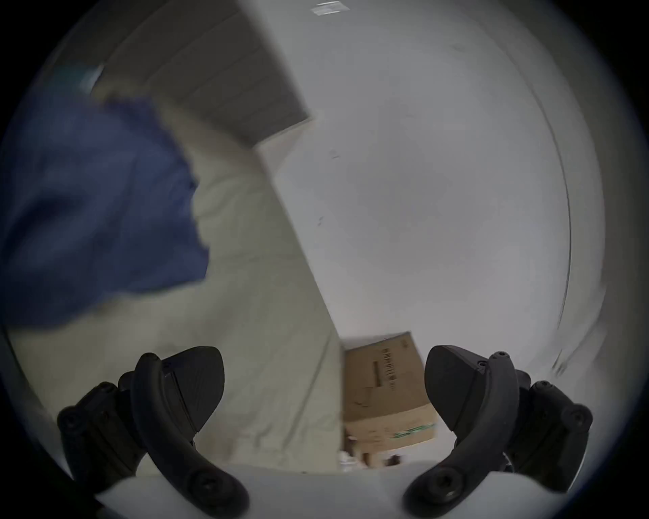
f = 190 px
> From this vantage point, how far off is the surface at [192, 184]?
322 millimeters
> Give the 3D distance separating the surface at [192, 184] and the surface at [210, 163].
105 millimeters
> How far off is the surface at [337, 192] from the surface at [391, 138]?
449 millimeters
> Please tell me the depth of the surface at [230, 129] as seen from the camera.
503 millimeters
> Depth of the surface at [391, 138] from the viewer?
904 millimeters
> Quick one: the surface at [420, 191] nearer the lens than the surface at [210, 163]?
no
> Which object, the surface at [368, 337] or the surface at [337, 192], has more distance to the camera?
the surface at [368, 337]
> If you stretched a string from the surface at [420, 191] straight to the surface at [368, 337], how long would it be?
1018 millimeters
